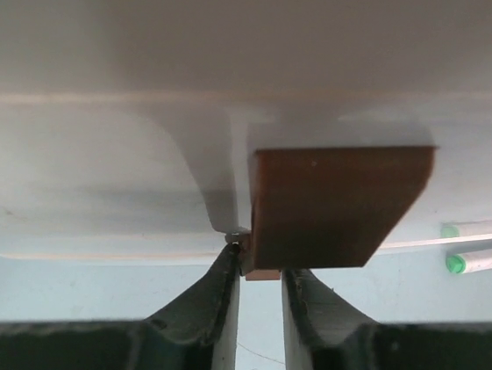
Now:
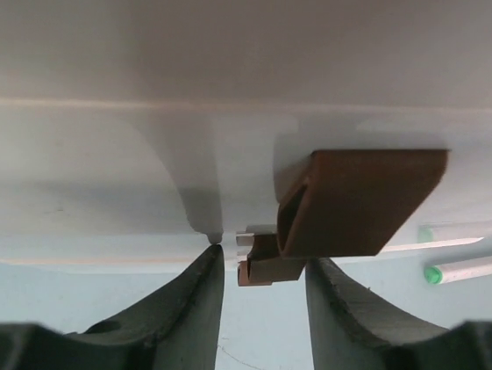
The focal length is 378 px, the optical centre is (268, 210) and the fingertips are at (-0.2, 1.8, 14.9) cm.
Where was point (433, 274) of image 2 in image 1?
[456, 263]
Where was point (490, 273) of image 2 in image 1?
out of view
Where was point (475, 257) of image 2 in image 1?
out of view
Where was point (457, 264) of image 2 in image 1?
[483, 253]
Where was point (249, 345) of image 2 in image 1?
[260, 335]
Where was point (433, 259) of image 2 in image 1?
[457, 248]
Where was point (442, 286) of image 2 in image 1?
[465, 275]
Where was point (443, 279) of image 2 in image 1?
[466, 268]
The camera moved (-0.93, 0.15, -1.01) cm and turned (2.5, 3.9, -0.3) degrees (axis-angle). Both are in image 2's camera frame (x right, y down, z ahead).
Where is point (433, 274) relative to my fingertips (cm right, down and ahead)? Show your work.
Match in image 1: (456, 263)
Lens distortion: small
With the camera's turn undone = (456, 263) rotated by (-2.5, -3.9, 0.3) degrees = (426, 279)
Shift in x = 426 - 433 = -7 px, too small to triangulate
Depth by eye ≈ 27.0 cm
Right of the camera = (x - centre x) * depth / focal length = (433 - 268) * 27.0 / 378 = 11.8 cm
Down from the camera = (y - centre y) * depth / focal length = (274 - 210) * 27.0 / 378 = 4.6 cm
From the fingertips = (right, down, depth) - fingertips = (11.8, 4.6, 27.0) - (-0.2, 1.8, 14.9) = (12.0, 2.8, 12.1) cm
Would the fingertips close on that exact spot? no
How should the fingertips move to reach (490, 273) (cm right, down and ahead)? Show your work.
Match in image 1: out of view, so can't triangulate
Depth by eye ≈ 28.2 cm
Right of the camera = (x - centre x) * depth / focal length = (490 - 268) * 28.2 / 378 = 16.6 cm
Down from the camera = (y - centre y) * depth / focal length = (273 - 210) * 28.2 / 378 = 4.7 cm
From the fingertips = (right, down, depth) - fingertips = (16.6, 4.7, 28.2) - (-0.2, 1.8, 14.9) = (16.8, 2.9, 13.3) cm
Would the fingertips close on that exact spot? no
